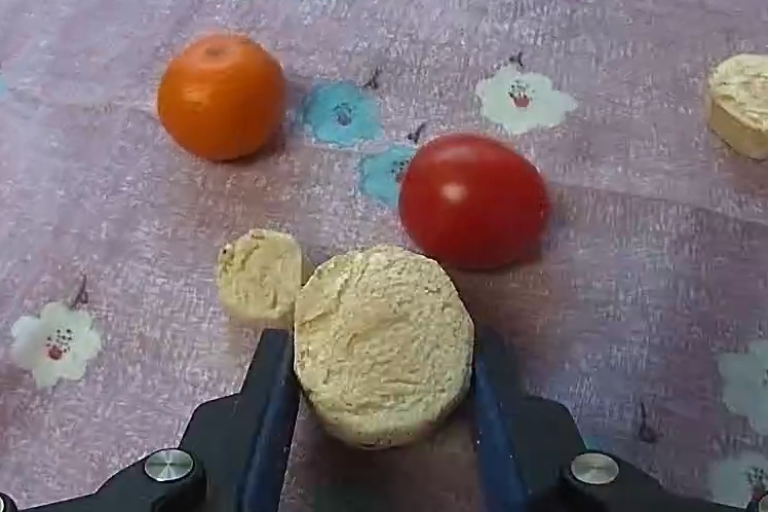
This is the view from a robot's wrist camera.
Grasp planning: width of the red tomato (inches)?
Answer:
approx. 1.3 inches
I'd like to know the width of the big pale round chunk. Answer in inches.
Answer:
approx. 1.2 inches
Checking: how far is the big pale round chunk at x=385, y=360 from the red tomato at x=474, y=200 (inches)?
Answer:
approx. 1.5 inches
